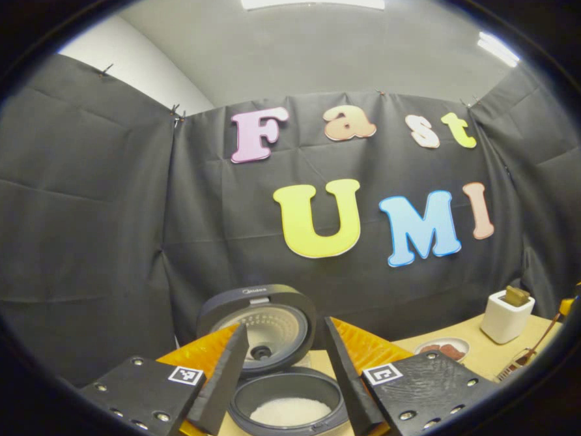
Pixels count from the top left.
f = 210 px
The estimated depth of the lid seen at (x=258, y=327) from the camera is 34.4 centimetres.
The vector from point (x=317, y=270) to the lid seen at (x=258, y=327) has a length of 46.4 centimetres.
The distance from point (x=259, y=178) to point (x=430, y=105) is 120.4 centimetres.
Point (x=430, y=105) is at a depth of 91.3 centimetres.
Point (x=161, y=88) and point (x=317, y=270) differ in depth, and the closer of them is point (x=317, y=270).
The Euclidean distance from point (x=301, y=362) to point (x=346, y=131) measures 106.8 centimetres.
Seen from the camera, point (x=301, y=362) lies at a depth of 44.5 centimetres.
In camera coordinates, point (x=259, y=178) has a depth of 89.6 centimetres.
